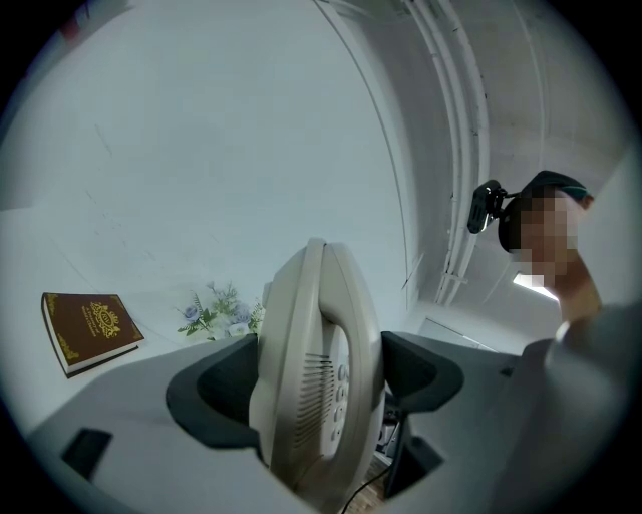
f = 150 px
How far off is point <417, 211> from whoever took this picture?
Approx. 1.33 metres.
Quick one: depth of point <234, 154>?
Approx. 0.34 metres.
Is point <420, 303> farther from the camera than point <197, 178>?
Yes.
